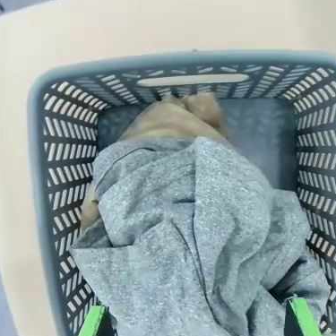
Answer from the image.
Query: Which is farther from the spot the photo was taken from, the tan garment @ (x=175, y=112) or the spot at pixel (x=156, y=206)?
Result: tan garment @ (x=175, y=112)
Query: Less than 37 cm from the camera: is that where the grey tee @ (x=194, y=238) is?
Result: yes
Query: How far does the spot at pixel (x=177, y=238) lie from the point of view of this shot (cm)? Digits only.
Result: 19.2
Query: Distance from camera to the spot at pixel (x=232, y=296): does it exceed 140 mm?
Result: yes
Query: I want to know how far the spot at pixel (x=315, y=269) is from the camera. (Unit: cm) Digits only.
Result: 22.3
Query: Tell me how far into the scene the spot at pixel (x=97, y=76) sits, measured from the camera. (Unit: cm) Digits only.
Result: 21.2
